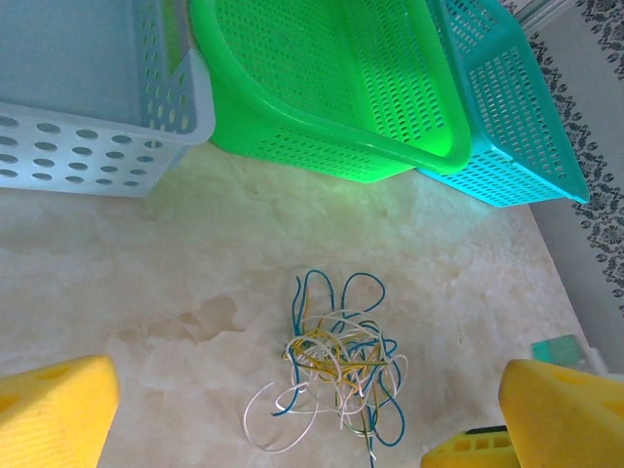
the bright green basket at pixel (336, 88) distance from fingertips (millimetres):
384
gripper lateral delta to the teal basket at pixel (523, 163) (millimetres; count right as positive):
221
the teal basket at pixel (523, 163) camera distance (millimetres):
392
